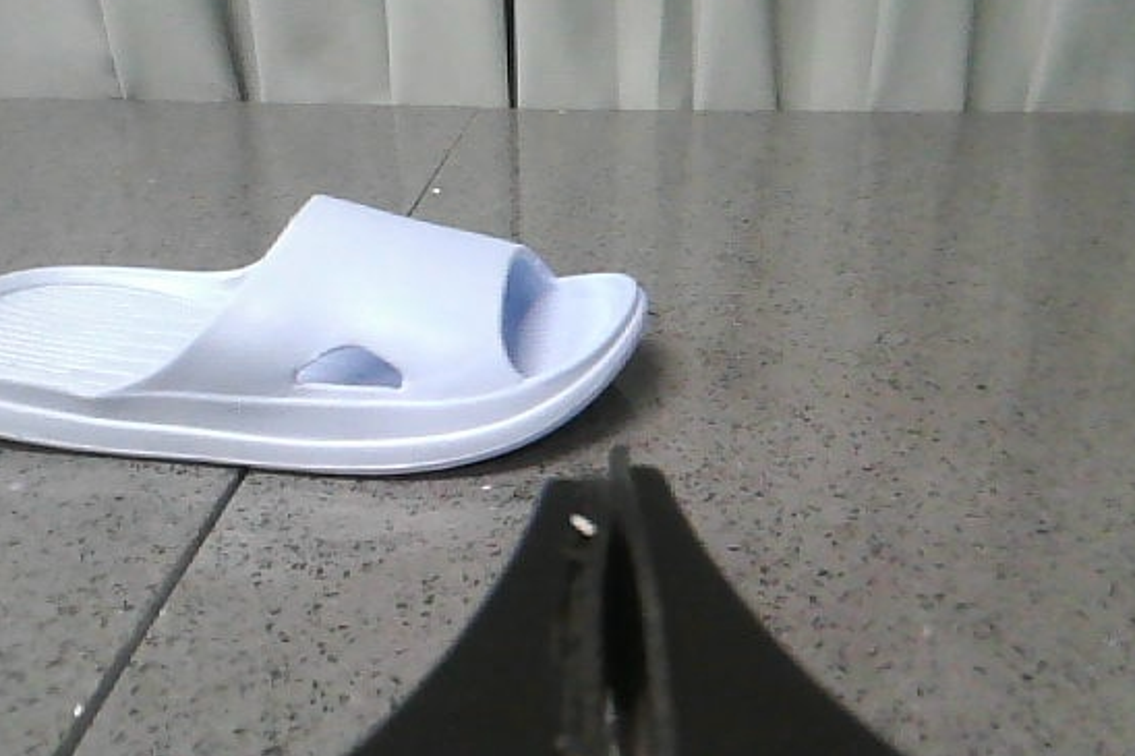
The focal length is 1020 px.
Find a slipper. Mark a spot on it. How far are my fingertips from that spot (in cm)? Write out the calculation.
Where the fingertips would meet: pixel (611, 554), depth ≈ 11.7 cm
Slipper: pixel (388, 344), depth ≈ 30.4 cm
Forward = object depth − fingertip depth = 30.4 − 11.7 = 18.7 cm
Right of the fingertips ≈ -6.2 cm
Down from the fingertips ≈ -1.1 cm
Straight-line distance = √(forward² + right² + down²) = √(18.7² + (-6.2)² + (-1.1)²) = 19.7 cm
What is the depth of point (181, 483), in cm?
30.2
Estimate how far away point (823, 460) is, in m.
0.312
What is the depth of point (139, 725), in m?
0.218
